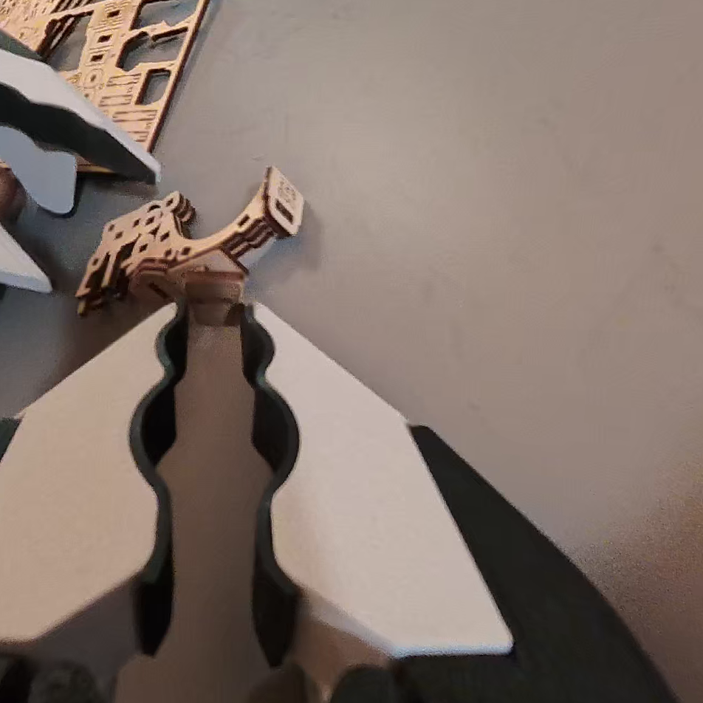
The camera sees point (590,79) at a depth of 6 inches.
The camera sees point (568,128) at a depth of 6 inches.
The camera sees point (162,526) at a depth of 3 inches.
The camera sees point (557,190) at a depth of 6 inches.
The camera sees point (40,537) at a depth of 3 inches.
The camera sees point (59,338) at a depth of 9 inches.
